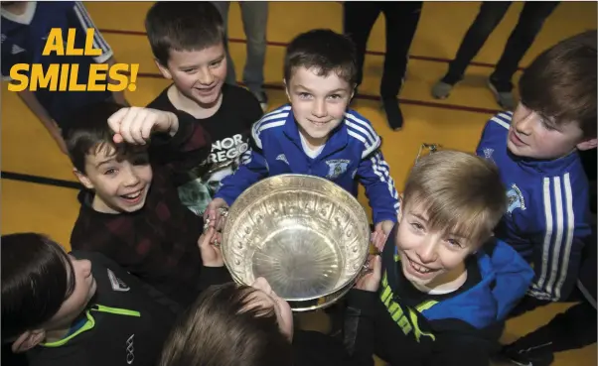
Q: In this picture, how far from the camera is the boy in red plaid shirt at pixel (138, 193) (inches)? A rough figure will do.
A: 65 in
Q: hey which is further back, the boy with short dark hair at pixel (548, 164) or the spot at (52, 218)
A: the spot at (52, 218)
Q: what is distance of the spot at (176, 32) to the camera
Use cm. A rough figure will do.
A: 175 cm
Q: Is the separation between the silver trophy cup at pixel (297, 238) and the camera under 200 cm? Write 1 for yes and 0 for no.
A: 1
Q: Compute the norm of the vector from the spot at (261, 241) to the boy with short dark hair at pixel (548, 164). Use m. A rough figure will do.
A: 0.73 m
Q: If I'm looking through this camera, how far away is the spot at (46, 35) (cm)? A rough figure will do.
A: 195 cm
